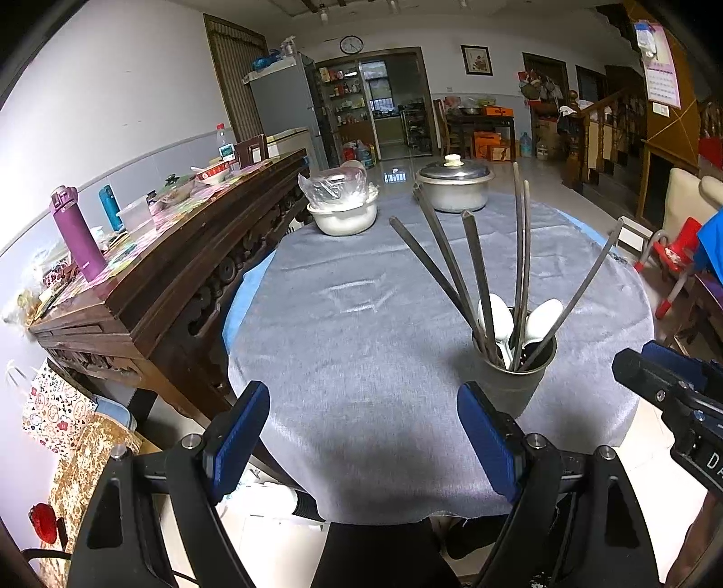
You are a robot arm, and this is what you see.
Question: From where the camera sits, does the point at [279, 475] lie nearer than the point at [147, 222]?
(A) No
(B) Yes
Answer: A

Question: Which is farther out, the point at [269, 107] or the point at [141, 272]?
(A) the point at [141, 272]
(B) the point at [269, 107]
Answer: B

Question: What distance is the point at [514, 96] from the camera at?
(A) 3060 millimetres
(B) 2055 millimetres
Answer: A

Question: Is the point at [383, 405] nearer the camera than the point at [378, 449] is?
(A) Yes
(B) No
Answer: B

